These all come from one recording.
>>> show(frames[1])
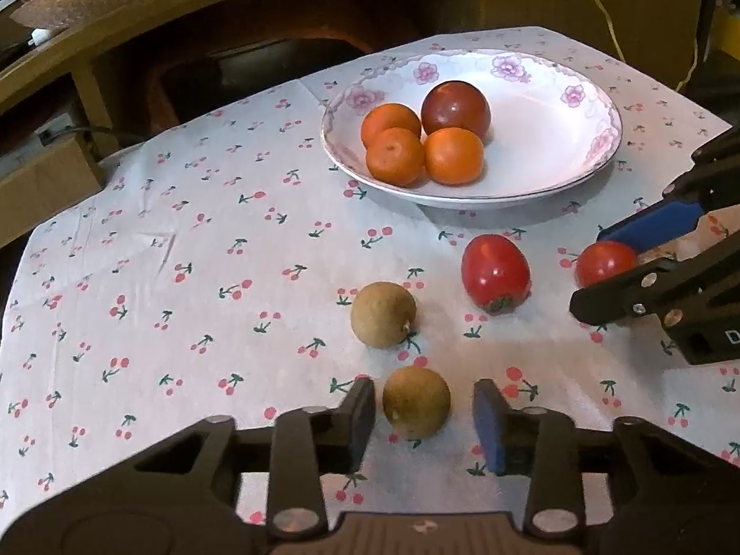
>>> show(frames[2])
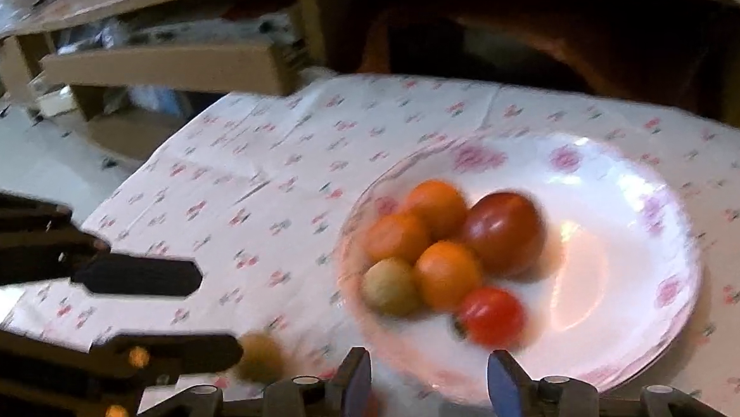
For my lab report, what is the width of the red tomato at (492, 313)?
3.0 cm

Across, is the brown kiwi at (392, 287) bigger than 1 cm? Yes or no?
yes

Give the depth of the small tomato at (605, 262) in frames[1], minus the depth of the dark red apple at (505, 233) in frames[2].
-4.7 cm

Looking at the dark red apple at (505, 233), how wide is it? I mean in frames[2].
3.9 cm

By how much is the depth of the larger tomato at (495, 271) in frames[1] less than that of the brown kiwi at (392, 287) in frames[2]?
3.6 cm

